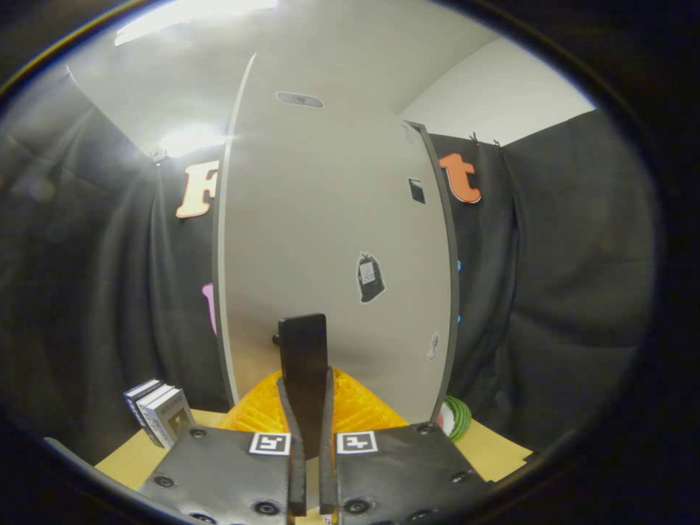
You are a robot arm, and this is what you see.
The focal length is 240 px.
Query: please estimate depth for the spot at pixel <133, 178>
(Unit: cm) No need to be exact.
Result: Approx. 60 cm.
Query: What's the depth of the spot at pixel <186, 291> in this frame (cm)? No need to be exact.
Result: Approx. 72 cm.
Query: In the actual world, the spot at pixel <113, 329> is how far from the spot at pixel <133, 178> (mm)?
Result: Approx. 687 mm.
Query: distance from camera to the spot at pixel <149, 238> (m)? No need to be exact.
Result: Approx. 0.73 m.
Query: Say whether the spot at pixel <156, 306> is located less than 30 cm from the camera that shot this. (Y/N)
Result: N.
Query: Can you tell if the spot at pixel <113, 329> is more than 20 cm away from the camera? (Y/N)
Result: Y.
